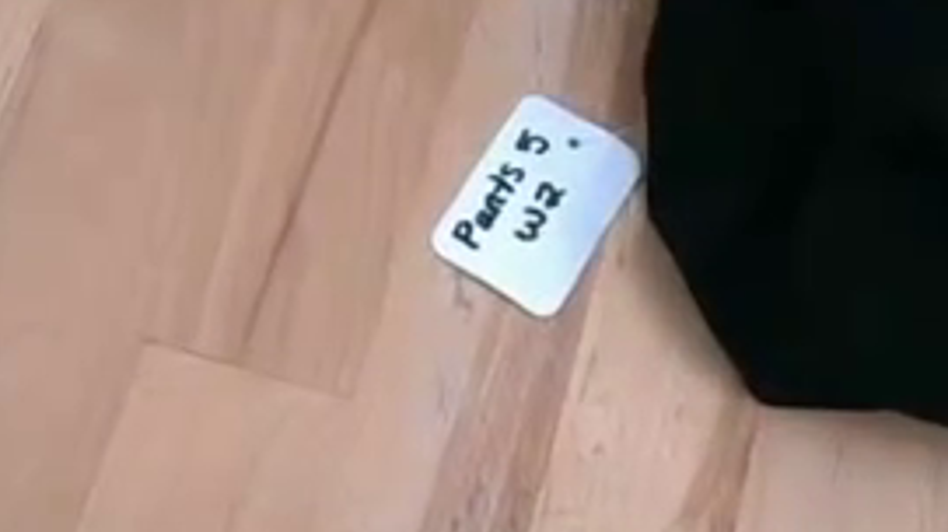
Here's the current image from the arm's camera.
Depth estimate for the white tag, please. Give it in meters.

0.273

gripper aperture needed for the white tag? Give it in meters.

0.034

